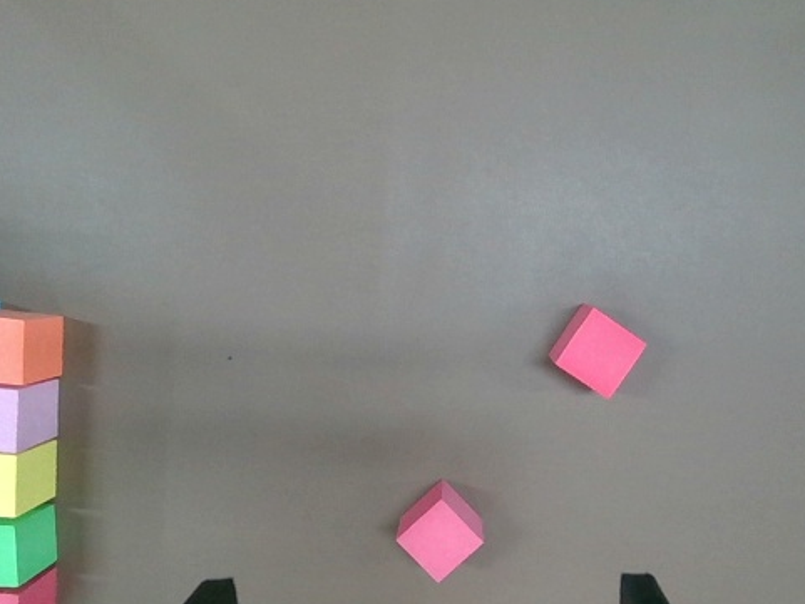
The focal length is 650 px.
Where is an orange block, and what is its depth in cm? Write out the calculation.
Pixel: (12, 348)
Opposite edges: (9, 312), (9, 383)
Span in the image = 383 - 312 = 71 px
True span ≈ 6.5 cm
Distance from the camera = focal length × true span / span in the image = 650 × 6.5 / 71 = 59.5 cm
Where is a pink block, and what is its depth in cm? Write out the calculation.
Pixel: (440, 529)
Opposite edges: (416, 504), (466, 558)
Span in the image = √((466 - 416)² + (558 - 504)²) = 74 px
True span ≈ 7.0 cm
Distance from the camera = focal length × true span / span in the image = 650 × 7.0 / 74 = 61.5 cm
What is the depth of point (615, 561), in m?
0.67
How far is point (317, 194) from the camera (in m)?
0.62
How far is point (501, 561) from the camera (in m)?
0.67
